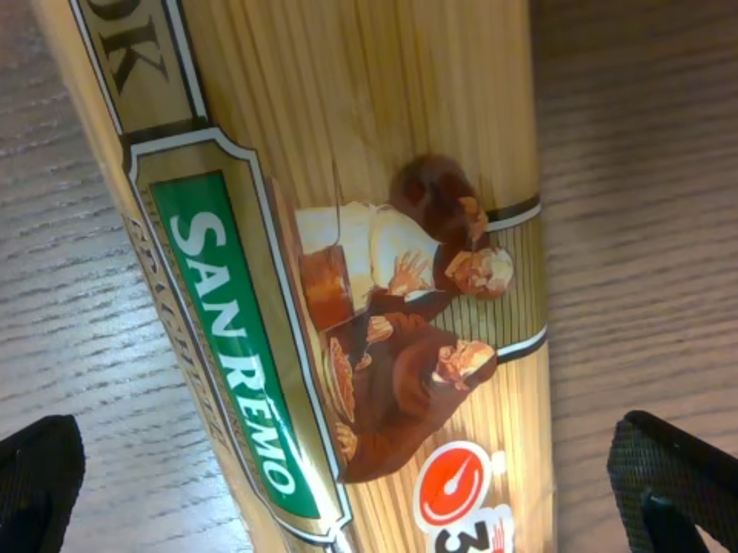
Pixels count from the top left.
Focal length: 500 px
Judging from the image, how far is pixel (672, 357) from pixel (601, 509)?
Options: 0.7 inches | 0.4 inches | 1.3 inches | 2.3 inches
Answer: 2.3 inches
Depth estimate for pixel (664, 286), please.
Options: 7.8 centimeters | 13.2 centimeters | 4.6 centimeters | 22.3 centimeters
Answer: 13.2 centimeters
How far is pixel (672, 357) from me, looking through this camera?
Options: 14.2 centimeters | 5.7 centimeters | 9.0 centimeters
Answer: 14.2 centimeters
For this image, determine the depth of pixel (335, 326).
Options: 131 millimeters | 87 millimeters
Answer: 87 millimeters
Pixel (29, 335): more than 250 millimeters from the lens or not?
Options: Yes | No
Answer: No
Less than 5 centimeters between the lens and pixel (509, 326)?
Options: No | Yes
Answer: No
